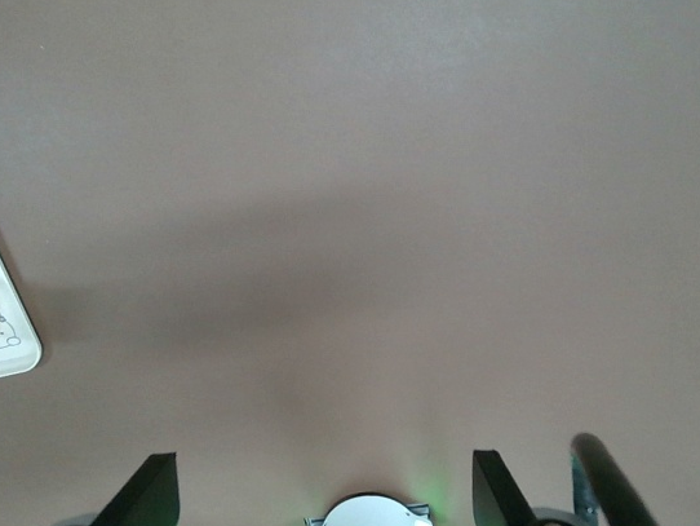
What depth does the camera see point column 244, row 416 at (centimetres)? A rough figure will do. That's 70 centimetres.
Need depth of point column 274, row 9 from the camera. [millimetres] Roughly 544 millimetres.
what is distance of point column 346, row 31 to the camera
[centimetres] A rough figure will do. It's roughly 55 centimetres from the lens.
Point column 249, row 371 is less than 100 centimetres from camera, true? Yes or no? Yes.
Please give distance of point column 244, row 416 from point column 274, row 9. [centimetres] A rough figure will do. That's roughly 52 centimetres.
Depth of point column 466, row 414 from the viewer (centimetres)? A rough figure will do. It's 69 centimetres away.
